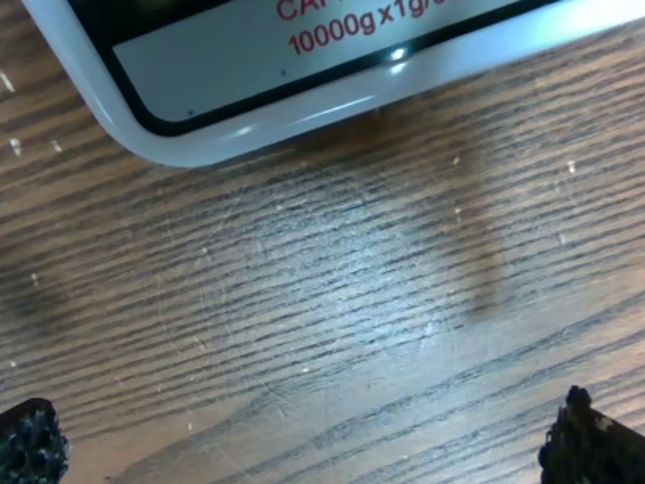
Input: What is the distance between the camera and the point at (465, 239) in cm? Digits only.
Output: 10.3
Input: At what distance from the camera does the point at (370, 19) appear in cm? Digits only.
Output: 6.6
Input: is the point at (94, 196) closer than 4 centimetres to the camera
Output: No.
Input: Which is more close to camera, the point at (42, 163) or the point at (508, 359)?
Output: point at (42, 163)
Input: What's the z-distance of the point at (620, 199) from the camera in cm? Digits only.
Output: 10.0
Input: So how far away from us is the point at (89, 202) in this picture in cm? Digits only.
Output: 9.3
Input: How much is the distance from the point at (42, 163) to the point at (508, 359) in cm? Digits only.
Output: 10.5
